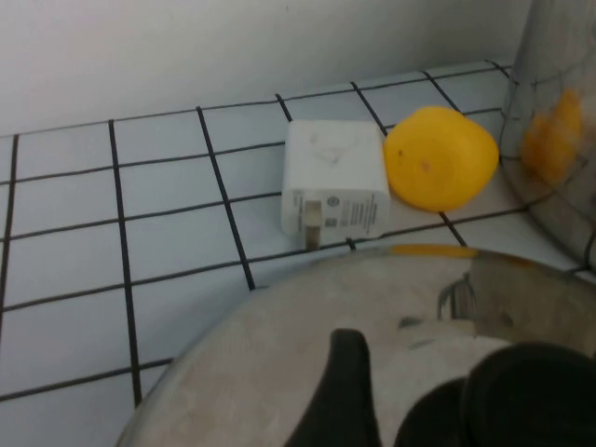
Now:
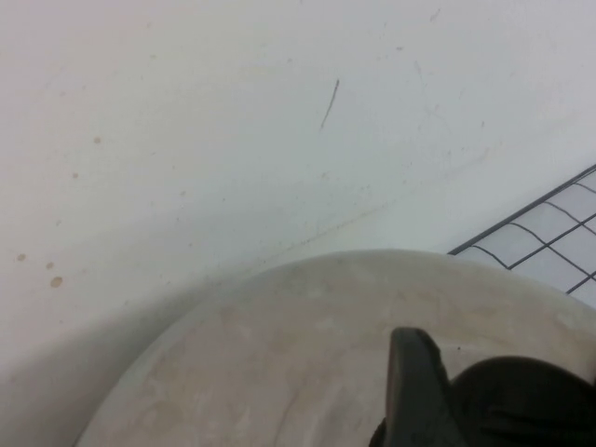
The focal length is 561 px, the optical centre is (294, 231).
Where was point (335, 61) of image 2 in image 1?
out of view
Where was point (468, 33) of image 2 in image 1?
out of view
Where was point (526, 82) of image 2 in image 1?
out of view
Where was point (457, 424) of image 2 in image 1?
on the gripper
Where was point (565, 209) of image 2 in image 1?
out of view
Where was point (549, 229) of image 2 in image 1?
out of view
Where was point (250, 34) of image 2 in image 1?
out of view
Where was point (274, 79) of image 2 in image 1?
out of view
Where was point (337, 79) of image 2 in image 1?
out of view
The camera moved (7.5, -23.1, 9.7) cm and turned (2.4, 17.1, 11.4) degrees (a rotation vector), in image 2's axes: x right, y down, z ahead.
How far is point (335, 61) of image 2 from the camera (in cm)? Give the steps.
In image 1: out of view, so can't triangulate
Depth: about 24.8 cm
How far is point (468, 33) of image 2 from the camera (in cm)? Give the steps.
In image 1: out of view, so can't triangulate
Depth: about 29.7 cm
